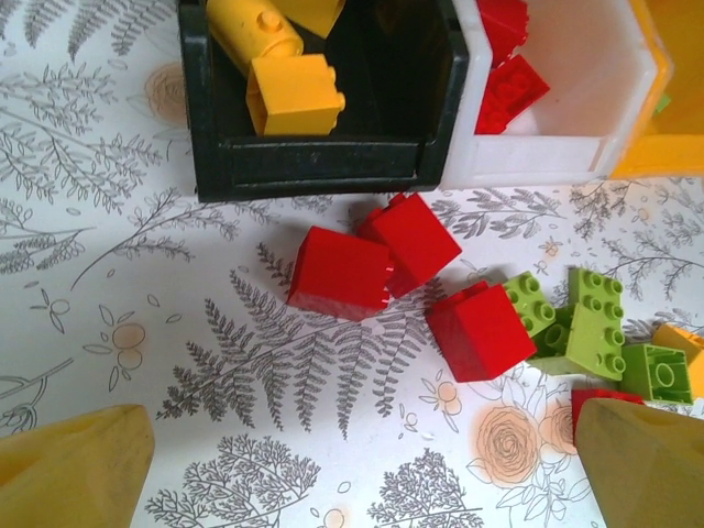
Is my end effector aligned on the black bin at x=319, y=166 inside 1.9 cm? Answer yes or no.
no
Is my end effector aligned on the white bin at x=551, y=147 inside 5 cm? Answer yes or no.
no
What forward distance along the gripper's axis separates the fingertips from the white bin at x=551, y=147? Roughly is fine.
17 cm
Tell me the along-axis distance from the gripper's tips to the black bin at x=319, y=166. Roughly is fine.
13 cm
